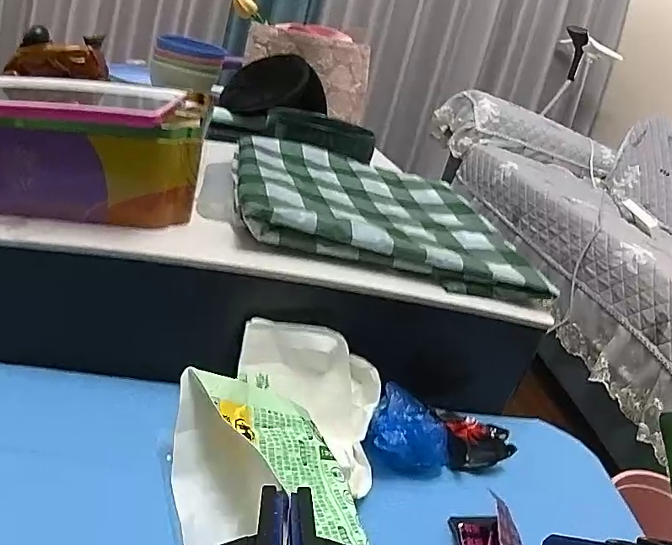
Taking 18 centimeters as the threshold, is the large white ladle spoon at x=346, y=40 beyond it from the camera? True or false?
large white ladle spoon not visible
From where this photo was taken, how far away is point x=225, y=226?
38.6 centimeters
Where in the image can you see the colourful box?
x=44, y=161
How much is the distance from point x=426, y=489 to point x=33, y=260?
30.8 centimeters
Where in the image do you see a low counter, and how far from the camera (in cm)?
x=120, y=245, 31.6 centimeters
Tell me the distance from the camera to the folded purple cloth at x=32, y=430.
not in the image
